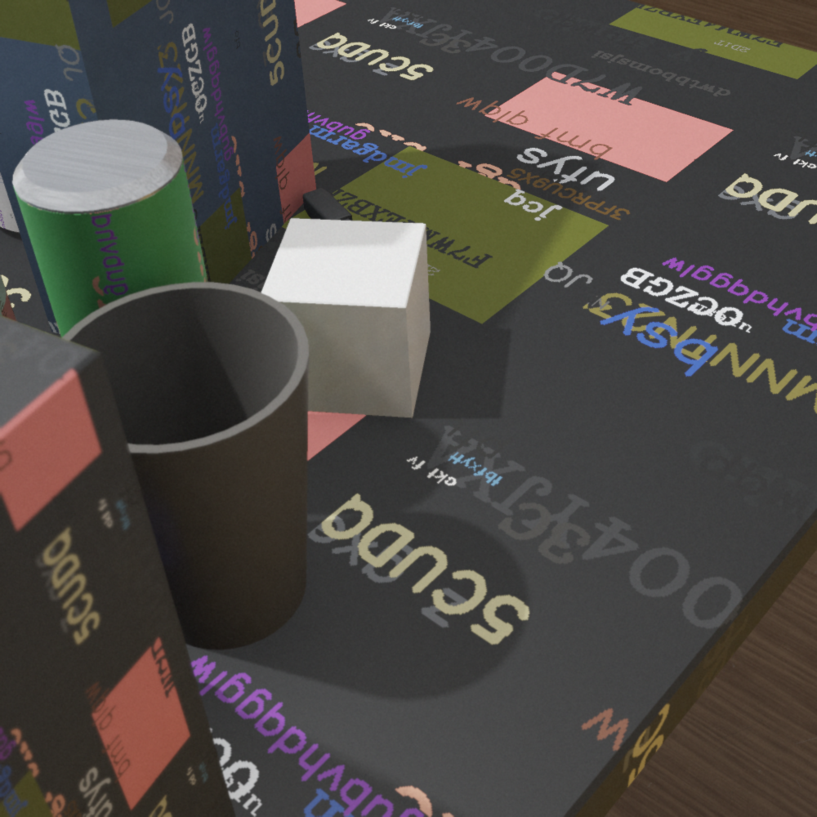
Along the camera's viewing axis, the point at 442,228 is 0.56 m out.
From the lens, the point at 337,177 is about 0.60 m away.
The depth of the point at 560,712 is 0.36 m.
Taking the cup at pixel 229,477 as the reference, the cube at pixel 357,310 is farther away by 0.11 m.
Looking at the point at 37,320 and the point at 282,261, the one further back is the point at 37,320.
